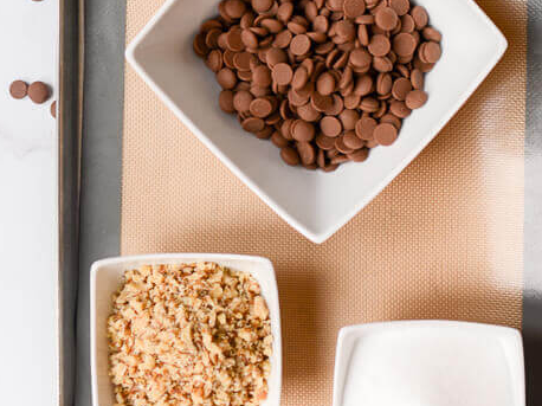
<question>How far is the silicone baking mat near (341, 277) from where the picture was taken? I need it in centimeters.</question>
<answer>76.4 centimeters or so.</answer>
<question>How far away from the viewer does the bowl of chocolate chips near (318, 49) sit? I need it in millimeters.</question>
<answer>732 millimeters or so.</answer>
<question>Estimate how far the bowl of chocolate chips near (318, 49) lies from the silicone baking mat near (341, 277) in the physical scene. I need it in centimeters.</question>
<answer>Close to 14.4 centimeters.</answer>
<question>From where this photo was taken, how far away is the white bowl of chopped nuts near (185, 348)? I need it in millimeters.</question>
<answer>It's roughly 720 millimeters from the lens.</answer>
